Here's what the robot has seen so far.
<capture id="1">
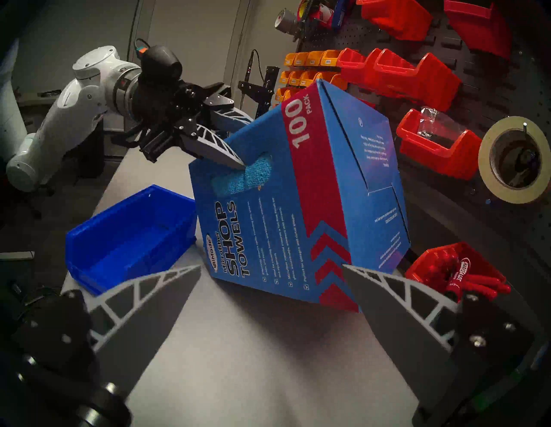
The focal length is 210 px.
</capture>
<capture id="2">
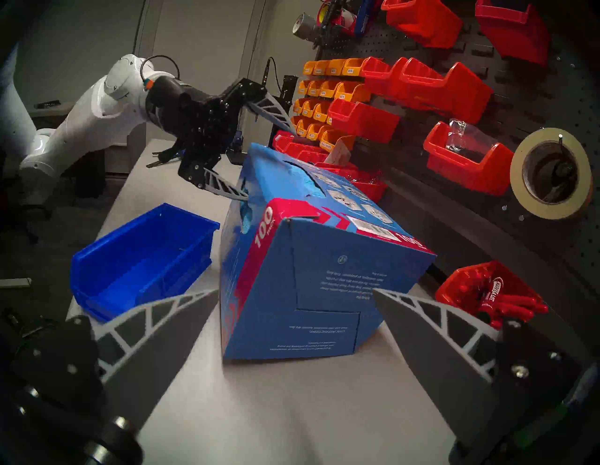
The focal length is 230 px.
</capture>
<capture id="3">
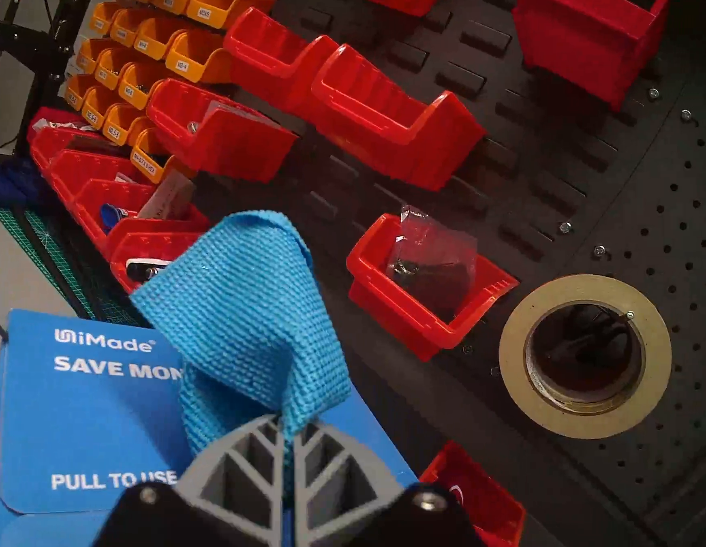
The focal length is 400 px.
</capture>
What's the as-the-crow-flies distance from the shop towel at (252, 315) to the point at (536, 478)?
41 centimeters
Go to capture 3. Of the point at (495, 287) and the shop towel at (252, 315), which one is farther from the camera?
the point at (495, 287)
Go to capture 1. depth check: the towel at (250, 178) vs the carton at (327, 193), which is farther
the towel
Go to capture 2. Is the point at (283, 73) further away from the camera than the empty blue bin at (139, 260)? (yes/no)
yes
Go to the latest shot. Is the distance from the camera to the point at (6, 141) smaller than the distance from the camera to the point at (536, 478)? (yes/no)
no
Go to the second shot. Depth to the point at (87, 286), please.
24 centimeters
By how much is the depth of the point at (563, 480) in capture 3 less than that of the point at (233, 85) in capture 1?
186 centimeters
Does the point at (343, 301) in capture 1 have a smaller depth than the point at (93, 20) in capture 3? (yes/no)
yes
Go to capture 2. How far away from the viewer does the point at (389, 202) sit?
57 centimeters
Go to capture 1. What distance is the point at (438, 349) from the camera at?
5 centimeters
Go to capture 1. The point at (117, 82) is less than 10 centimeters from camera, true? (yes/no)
no
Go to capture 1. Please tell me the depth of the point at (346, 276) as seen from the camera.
10 centimeters
